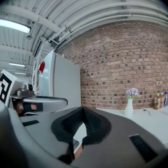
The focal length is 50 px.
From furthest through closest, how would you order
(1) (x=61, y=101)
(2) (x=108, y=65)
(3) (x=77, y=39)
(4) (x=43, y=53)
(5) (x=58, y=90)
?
(3) (x=77, y=39), (4) (x=43, y=53), (2) (x=108, y=65), (5) (x=58, y=90), (1) (x=61, y=101)

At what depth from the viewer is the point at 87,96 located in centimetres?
87.8

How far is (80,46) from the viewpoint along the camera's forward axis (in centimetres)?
101.3

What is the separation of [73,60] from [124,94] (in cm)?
121.1

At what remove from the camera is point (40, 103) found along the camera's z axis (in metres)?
0.076

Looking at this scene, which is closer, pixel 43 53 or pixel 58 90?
pixel 58 90

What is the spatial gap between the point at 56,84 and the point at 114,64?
0.825 metres

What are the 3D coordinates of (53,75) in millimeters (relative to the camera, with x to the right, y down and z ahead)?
(-309, -89, 463)

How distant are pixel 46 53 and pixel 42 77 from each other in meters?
0.711

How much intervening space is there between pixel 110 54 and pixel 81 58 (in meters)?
0.558

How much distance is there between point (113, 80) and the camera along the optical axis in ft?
2.190

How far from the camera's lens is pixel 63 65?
0.578 m

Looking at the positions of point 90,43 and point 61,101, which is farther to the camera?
point 90,43

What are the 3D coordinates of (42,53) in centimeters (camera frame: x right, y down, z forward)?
(-88.3, -65.5, 75.9)

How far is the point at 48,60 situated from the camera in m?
0.465

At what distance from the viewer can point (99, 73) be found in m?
0.781

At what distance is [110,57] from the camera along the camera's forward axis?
688 mm
